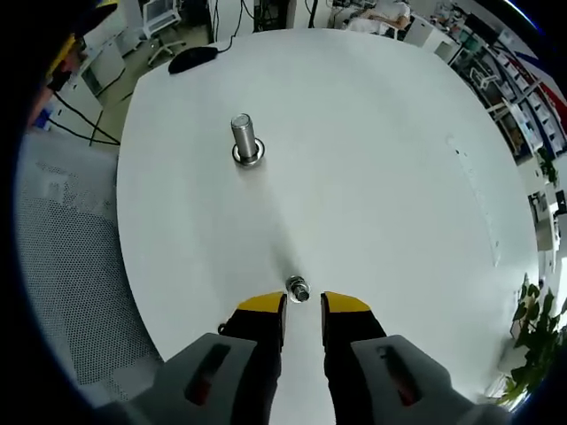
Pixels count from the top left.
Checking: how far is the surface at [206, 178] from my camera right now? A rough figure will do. approx. 20 centimetres
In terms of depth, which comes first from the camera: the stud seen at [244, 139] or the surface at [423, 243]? the stud seen at [244, 139]
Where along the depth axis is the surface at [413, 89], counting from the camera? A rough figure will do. approx. 30 centimetres
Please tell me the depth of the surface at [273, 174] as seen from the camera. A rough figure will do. approx. 21 centimetres
